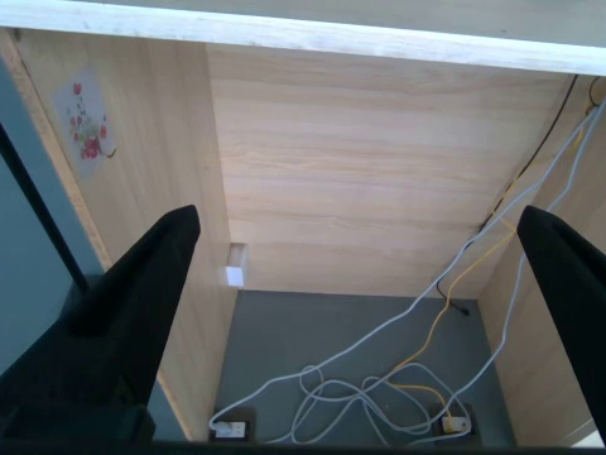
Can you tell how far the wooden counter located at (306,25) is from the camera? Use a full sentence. The z-distance from the camera to the wooden counter located at (306,25) is 22.6 cm.
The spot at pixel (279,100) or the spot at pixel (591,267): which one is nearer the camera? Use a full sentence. Of the spot at pixel (279,100) and the spot at pixel (591,267), the shallower in depth is the spot at pixel (591,267).
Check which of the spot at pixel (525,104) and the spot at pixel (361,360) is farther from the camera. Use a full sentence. Of the spot at pixel (525,104) and the spot at pixel (361,360), the one sitting further away is the spot at pixel (361,360).
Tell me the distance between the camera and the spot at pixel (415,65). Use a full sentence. The distance between the camera and the spot at pixel (415,65) comes out to 76.5 cm.
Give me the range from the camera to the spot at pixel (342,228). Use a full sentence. The range from the camera to the spot at pixel (342,228) is 106.2 cm.
